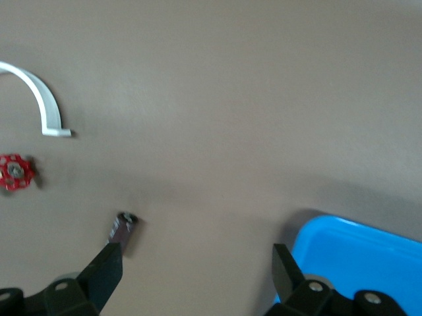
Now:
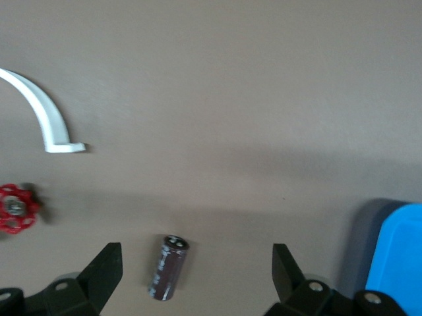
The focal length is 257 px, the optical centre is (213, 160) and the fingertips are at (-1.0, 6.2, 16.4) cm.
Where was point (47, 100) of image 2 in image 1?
[48, 94]
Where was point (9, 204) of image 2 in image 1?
[12, 168]
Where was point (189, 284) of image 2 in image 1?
[135, 254]
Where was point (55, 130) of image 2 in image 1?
[51, 117]
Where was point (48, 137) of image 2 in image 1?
[44, 122]
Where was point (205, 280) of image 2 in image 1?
[150, 254]
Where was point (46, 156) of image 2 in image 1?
[44, 137]
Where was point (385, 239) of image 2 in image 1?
[302, 242]
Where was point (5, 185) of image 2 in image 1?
[12, 155]
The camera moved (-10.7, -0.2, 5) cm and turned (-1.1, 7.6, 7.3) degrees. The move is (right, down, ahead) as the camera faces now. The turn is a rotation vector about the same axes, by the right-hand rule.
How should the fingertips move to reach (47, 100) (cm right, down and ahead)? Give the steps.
In image 1: (48, 94)
Lens distortion: small
Without the rotation = (48, 94) rotated by (1.1, -7.6, -7.3) degrees = (-14, 108)
Disparity in x = -14 - 47 = -61 px
Pixels from centre = -14 - 213 = -227 px
Depth = (focal length * move right - pixels from centre * move ahead) / disparity = (257 * (-10.7) - (-227) * 5) / (-61) = (-2749.9 - (-1135)) / (-61) = -1614.9 / (-61) = 26.5 cm
Right of the camera ≈ -17.3 cm
Down from the camera ≈ -6.3 cm
Offset = (right, down, depth) - fingertips = (-17.3, -6.3, 26.5) - (-1.0, 6.2, 16.4) = (-16.3, -12.5, 10.1) cm
Would closing now pinch that exact spot? no
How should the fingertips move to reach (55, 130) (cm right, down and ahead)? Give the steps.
In image 1: (51, 117)
Lens distortion: small
Without the rotation = (51, 117) rotated by (1.1, -7.6, -7.3) degrees = (-7, 133)
Disparity in x = -7 - 55 = -62 px
Pixels from centre = -7 - 213 = -220 px
Depth = (focal length * move right - pixels from centre * move ahead) / disparity = (257 * (-10.7) - (-220) * 5) / (-62) = (-2749.9 - (-1100)) / (-62) = -1649.9 / (-62) = 26.6 cm
Right of the camera ≈ -16.5 cm
Down from the camera ≈ -3.2 cm
Offset = (right, down, depth) - fingertips = (-16.5, -3.2, 26.6) - (-1.0, 6.2, 16.4) = (-15.5, -9.4, 10.2) cm
Would closing now pinch that exact spot? no
